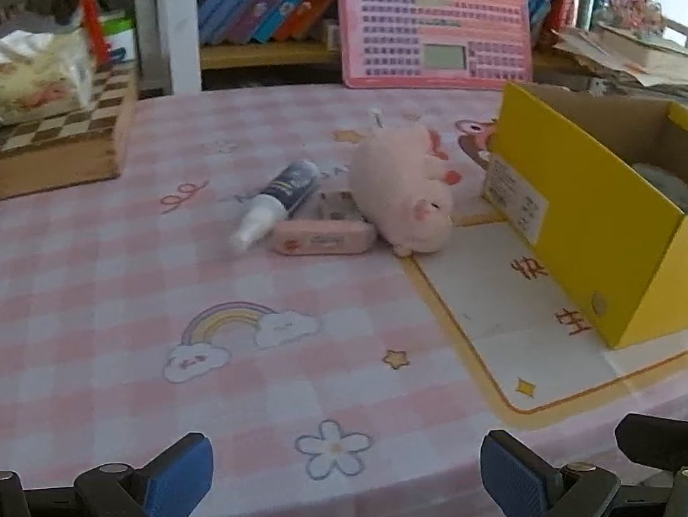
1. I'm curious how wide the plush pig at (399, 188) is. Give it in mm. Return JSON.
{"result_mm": 69}
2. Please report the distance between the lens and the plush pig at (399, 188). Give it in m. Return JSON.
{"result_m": 0.378}
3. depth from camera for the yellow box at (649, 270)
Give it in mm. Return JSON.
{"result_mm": 295}
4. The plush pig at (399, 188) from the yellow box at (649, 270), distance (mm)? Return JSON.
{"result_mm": 186}
